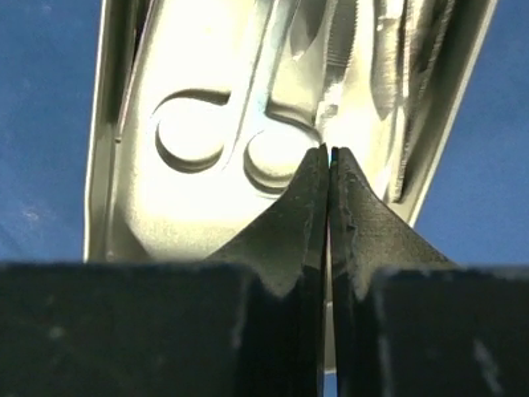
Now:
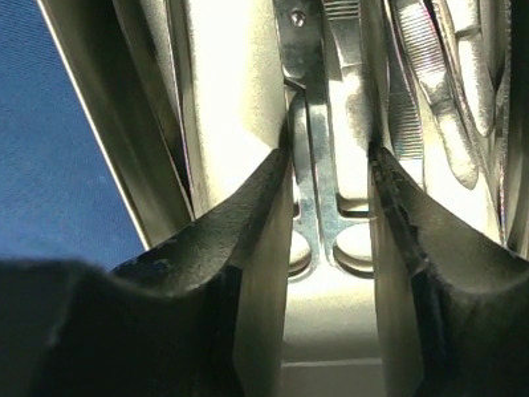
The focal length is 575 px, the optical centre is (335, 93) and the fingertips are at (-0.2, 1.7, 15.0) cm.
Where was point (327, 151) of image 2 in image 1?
[274, 45]
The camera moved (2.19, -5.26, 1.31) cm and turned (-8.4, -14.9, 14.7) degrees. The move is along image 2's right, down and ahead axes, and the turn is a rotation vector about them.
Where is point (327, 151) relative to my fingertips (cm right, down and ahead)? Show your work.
Match in image 1: (274, 45)
Lens distortion: small
Without the rotation = (274, 45) rotated by (8.4, 14.9, -14.7) degrees = (402, -43)
Disparity in y = -43 − 151 = -194 px
Pixels from centre = -43 − 93 = -136 px
Depth = (focal length × move down − pixels from centre × move ahead) / disparity = (575 × (-5.26) − (-136) × 1.31) / (-194) = (-3024.5 − (-178.16)) / (-194) = -2846.34 / (-194) = 14.7 cm
Right of the camera = (x − centre x) × depth / focal length = (327 − 335) × 14.7 / 575 = -0.2 cm
Down from the camera = (y − centre y) × depth / focal length = (151 − 93) × 14.7 / 575 = 1.5 cm
From the fingertips = (right, down, depth) − fingertips = (-0.2, 1.5, 14.7) − (-0.2, 1.7, 15.0) = (0.0, -0.2, -0.3) cm
If I closed now, would that point be between the fingertips? yes
